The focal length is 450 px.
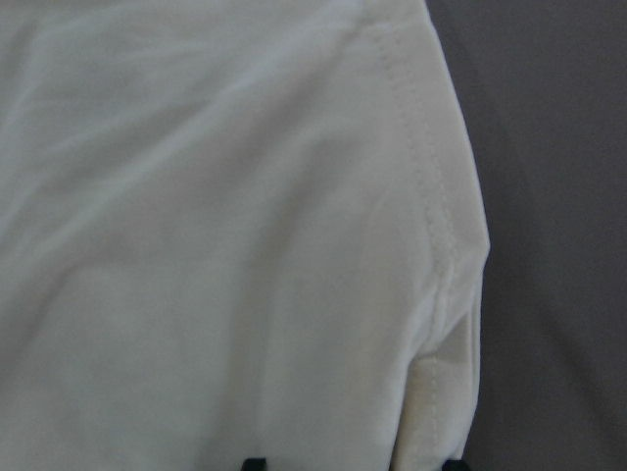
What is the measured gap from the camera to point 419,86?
145mm

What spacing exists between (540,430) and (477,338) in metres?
0.037

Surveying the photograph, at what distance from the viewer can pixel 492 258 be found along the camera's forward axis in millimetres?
149

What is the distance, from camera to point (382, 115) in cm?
14.5

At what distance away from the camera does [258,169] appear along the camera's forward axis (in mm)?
147

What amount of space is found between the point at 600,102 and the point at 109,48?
16.2cm

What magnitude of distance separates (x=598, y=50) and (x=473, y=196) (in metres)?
0.067

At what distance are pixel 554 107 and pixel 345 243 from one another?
8.2 centimetres

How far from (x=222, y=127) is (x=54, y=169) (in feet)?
0.183

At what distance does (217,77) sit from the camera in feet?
0.494

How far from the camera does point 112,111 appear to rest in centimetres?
14.9

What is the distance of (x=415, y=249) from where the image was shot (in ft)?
0.452

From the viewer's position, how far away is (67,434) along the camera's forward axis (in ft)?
0.472

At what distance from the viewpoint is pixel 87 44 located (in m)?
0.149

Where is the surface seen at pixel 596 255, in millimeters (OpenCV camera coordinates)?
(91, 7, 147)

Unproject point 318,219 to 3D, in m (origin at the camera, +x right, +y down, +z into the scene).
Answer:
(0.001, -0.005, 0.144)

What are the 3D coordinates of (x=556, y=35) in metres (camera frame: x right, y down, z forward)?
(0.080, -0.065, 0.149)

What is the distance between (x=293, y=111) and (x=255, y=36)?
0.093 ft
